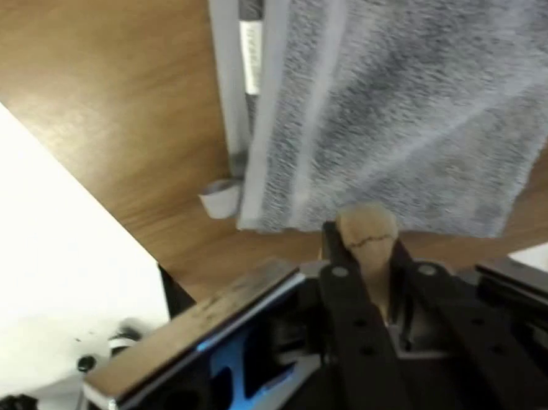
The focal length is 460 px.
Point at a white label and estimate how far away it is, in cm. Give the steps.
Position in the image: (249, 25)
Edge pixels: (250, 21), (250, 94)
Size in pixels = 94 − 21 = 73 px
Real size ≈ 4.0 cm
Depth = focal length × real size / size in pixels = 460 × 4.0 / 73 = 25.2 cm
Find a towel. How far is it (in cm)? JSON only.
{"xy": [425, 72], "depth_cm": 23.8}
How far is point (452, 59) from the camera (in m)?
0.23
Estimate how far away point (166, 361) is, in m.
0.09
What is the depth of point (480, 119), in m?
0.25
